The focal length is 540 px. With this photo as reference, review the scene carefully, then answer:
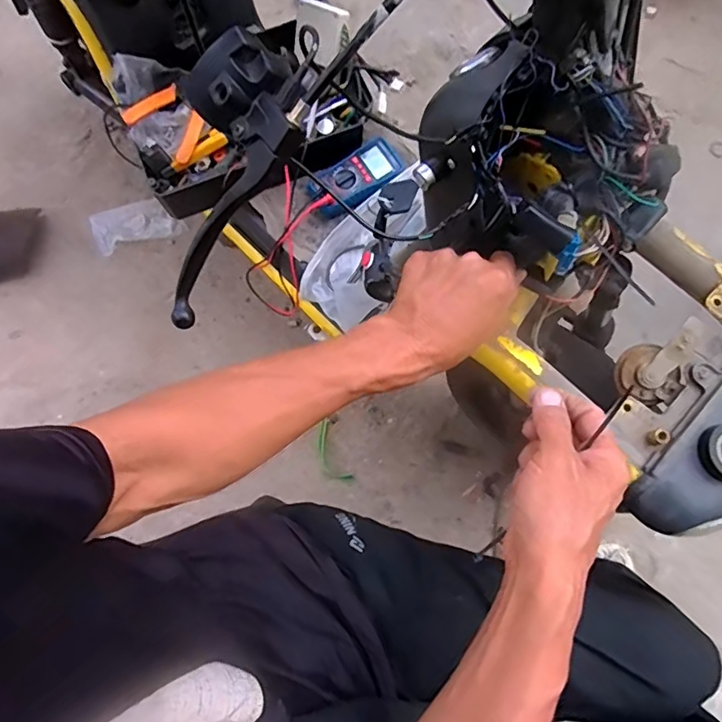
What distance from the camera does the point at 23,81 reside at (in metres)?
1.24

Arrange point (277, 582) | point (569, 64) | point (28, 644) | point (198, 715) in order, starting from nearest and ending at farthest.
1. point (28, 644)
2. point (198, 715)
3. point (569, 64)
4. point (277, 582)

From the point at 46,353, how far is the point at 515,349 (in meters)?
0.97

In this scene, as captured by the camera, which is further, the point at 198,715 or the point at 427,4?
the point at 427,4

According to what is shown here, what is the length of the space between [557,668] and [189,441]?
27.2cm

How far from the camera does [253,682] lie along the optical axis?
0.33 metres

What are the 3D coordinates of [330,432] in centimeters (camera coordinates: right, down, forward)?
(-6.1, 14.2, 106.8)

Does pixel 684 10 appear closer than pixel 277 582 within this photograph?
No

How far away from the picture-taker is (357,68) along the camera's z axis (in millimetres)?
781

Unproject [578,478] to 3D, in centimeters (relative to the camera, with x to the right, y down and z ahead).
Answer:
(13.9, 7.5, 34.4)

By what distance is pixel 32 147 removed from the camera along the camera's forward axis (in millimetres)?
1210

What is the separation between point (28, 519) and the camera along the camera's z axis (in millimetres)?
264

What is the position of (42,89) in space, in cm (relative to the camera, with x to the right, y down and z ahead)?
(-72.9, -62.3, 123.0)

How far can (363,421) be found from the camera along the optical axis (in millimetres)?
1086

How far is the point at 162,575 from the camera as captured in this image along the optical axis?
0.36 m

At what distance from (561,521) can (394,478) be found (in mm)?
729

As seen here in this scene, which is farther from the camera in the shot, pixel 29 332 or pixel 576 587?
pixel 29 332

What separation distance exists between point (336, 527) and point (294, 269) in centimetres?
45.3

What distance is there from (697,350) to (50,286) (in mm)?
1158

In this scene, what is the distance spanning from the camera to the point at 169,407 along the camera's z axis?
377mm

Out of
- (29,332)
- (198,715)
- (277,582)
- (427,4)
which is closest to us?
(198,715)

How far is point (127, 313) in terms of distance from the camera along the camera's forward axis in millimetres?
1114

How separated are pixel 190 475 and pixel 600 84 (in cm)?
40.3
